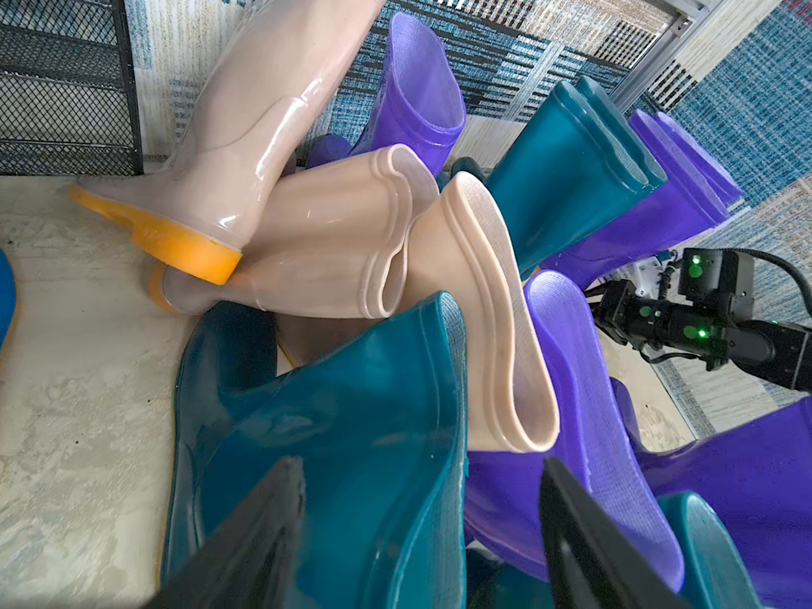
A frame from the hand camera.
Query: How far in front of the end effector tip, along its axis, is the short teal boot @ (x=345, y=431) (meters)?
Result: 0.101 meters
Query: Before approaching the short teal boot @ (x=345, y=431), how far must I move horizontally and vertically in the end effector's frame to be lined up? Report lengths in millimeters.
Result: 47 millimeters to the left, 103 millimeters down
